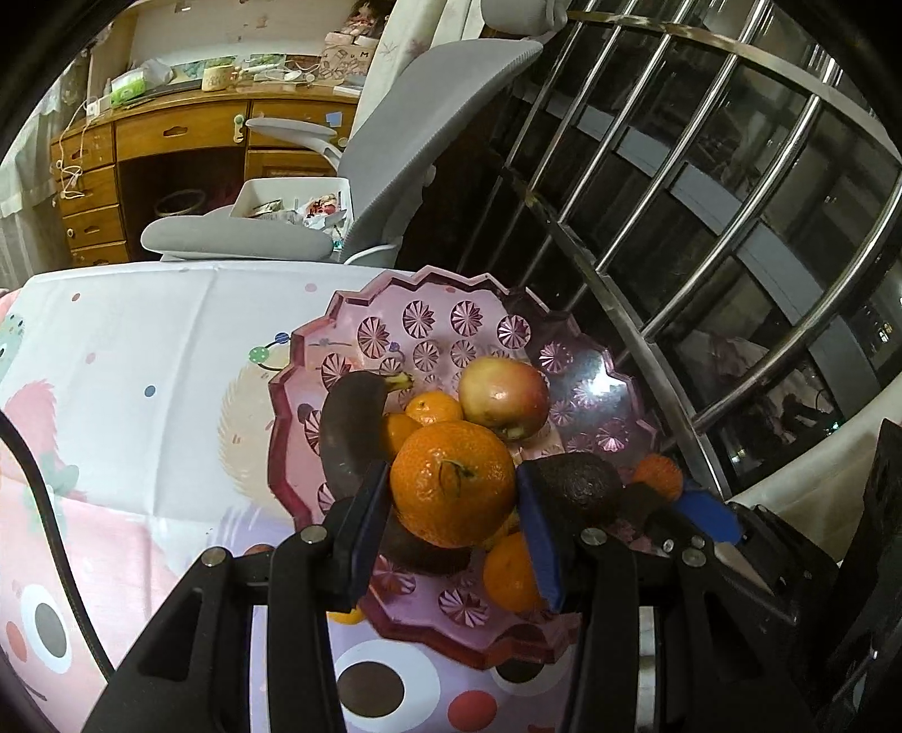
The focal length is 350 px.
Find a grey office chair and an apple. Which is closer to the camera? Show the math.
Grey office chair: pixel (429, 136), depth ≈ 32.8 cm
Apple: pixel (503, 398), depth ≈ 22.8 cm
Compare the depths: 22.8 < 32.8
Closer: apple
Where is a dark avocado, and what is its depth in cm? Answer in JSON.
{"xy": [578, 485], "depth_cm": 19.4}
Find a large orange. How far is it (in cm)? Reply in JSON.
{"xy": [452, 485], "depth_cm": 9.9}
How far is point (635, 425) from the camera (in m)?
0.257
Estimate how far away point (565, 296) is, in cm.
47.1
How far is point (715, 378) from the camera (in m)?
0.283
